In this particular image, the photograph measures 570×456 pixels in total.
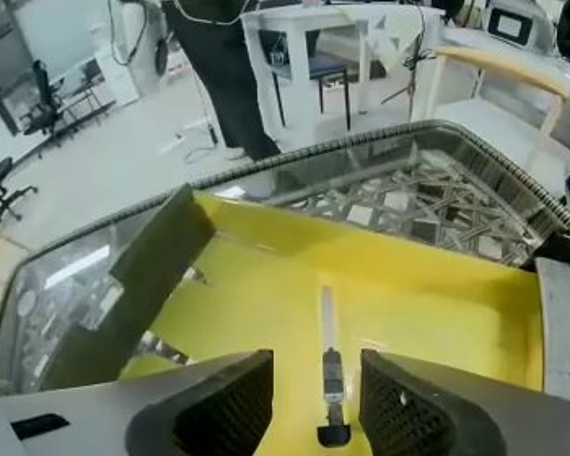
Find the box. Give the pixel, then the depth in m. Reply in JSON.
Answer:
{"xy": [434, 310], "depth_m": 0.130}

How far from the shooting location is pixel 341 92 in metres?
1.910

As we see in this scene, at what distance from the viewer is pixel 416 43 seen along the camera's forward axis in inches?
32.34

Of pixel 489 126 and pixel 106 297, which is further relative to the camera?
pixel 489 126

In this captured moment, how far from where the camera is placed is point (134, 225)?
0.240m

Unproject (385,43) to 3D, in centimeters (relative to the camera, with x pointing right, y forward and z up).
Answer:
(37.5, 78.5, 73.2)

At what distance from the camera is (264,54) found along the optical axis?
1.203 metres

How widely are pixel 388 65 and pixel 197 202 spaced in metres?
1.058

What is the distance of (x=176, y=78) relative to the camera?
9.504ft

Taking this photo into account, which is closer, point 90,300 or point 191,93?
point 90,300

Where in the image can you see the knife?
(329,383)

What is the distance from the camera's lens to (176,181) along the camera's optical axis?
142.7 centimetres

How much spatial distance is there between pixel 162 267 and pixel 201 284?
30 millimetres

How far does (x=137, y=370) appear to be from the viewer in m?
0.143

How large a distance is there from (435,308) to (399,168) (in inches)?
6.34

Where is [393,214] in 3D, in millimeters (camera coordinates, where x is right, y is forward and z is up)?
(97, 206, 13)

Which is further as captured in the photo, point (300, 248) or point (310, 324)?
point (300, 248)

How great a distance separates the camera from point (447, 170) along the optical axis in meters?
0.227

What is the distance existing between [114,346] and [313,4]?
3.378 ft
